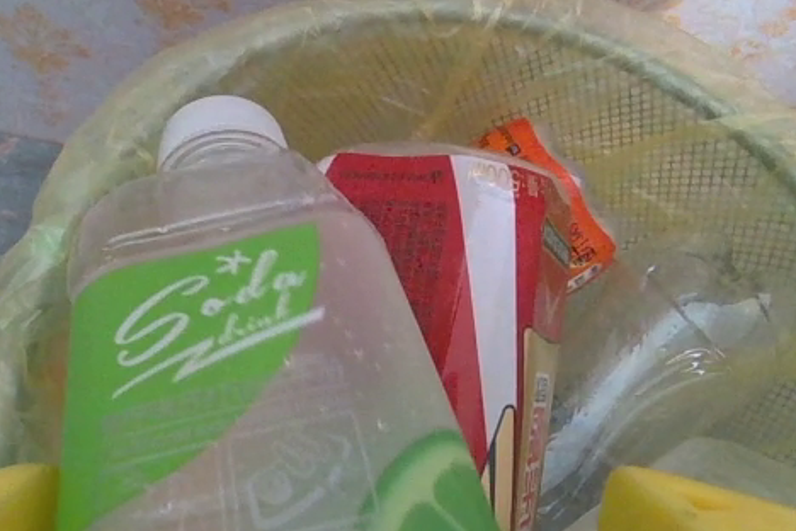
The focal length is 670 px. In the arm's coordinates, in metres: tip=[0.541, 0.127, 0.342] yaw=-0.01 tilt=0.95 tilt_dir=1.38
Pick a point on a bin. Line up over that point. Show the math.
Bin: at (735, 133)
Going straight down, the gripper lands at: (336, 496)
Offset right in the image ≈ 0.138 m
Offset up in the image ≈ 0.114 m
Image right, in the arm's axes = (cos(yaw), sin(yaw)) = (cos(-0.01), sin(-0.01)) = (1.000, -0.010)
Image up, in the arm's axes = (-sin(yaw), cos(yaw)) = (0.010, 1.000)
Move = offset right × image right + offset up × image up = 0.138 × (1.000, -0.010) + 0.114 × (0.010, 1.000) = (0.139, 0.113) m
Target = tip + move = (0.541, 0.127) + (0.139, 0.113) = (0.680, 0.240) m
Distance to move = √(0.139² + 0.113²) = 0.179 m
Lined up before moving (within 0.02 m)? 0.179 ≥ 0.02, so no
